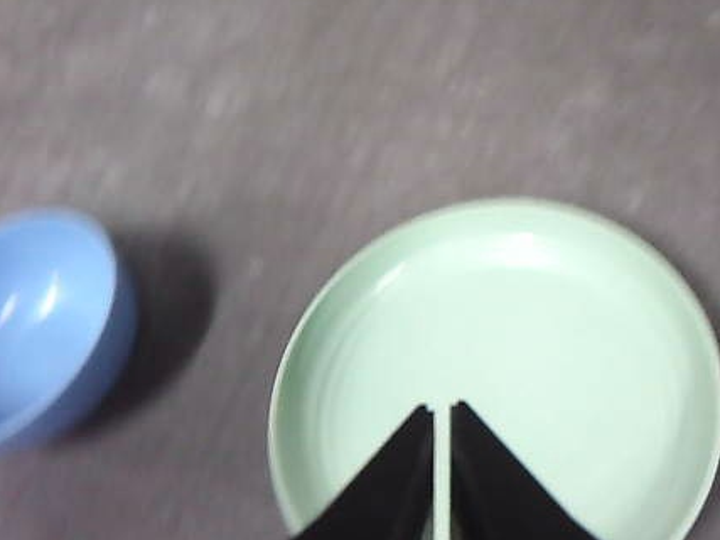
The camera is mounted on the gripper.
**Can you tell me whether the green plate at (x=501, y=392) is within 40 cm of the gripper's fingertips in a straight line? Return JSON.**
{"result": true}

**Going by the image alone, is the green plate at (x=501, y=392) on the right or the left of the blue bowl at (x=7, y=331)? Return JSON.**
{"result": "right"}

